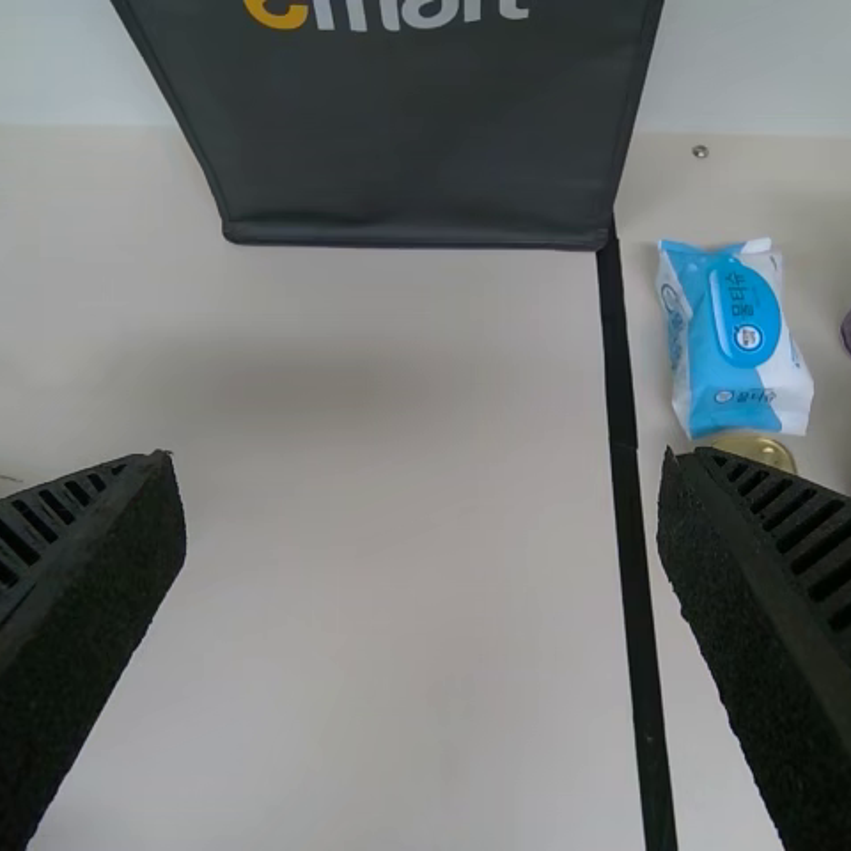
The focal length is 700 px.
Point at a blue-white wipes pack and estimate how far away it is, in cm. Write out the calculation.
Pixel: (740, 371)
Endpoints: (669, 346), (788, 329)
Span in pixels = √((788 − 669)² + (346 − 329)²) = 120 px
Real span ≈ 7.7 cm
Depth = focal length × real span ÷ span in pixels = 700 × 7.7 ÷ 120 = 44.9 cm
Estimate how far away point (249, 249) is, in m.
0.539
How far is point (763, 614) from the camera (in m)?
0.077
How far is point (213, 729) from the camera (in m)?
0.396
